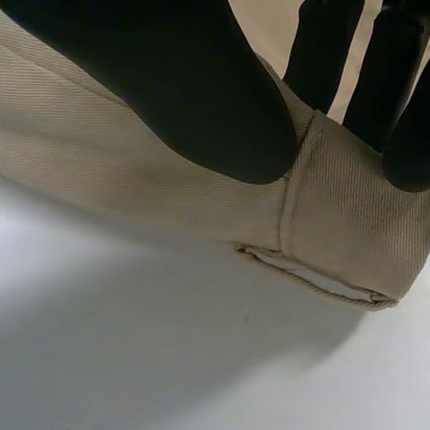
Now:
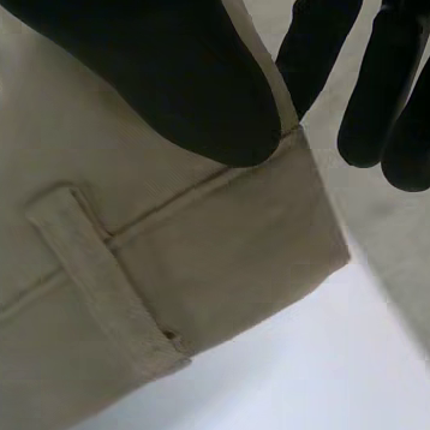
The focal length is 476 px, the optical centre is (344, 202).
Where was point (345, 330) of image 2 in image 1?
out of view
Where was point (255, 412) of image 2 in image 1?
out of view
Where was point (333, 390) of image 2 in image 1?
out of view
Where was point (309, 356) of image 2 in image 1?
out of view
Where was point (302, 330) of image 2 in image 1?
out of view
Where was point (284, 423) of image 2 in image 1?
out of view
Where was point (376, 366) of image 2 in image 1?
out of view
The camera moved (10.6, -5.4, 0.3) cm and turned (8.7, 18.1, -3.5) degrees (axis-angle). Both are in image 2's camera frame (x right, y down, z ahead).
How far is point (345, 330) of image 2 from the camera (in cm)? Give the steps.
Same point in image 1: out of view, so can't triangulate
Estimated depth ≈ 52.3 cm
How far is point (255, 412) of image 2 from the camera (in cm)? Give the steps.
Same point in image 1: out of view, so can't triangulate
Estimated depth ≈ 35.7 cm
